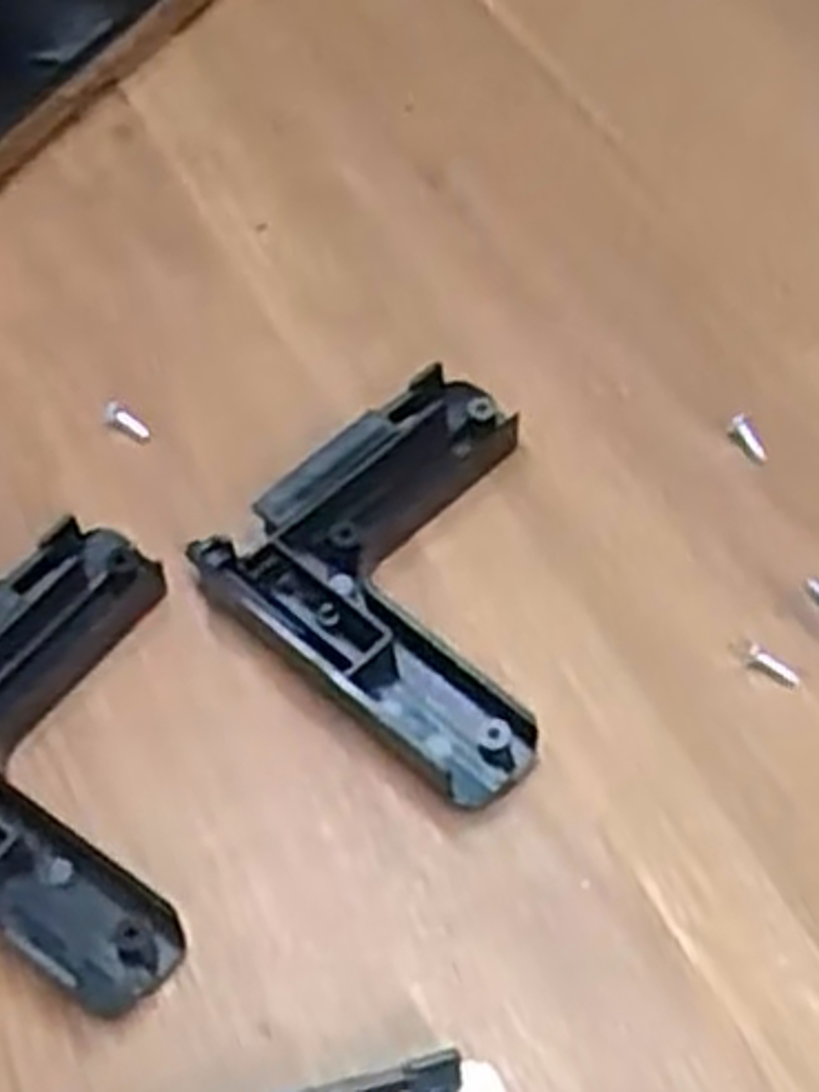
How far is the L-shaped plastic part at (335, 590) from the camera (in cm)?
30.0
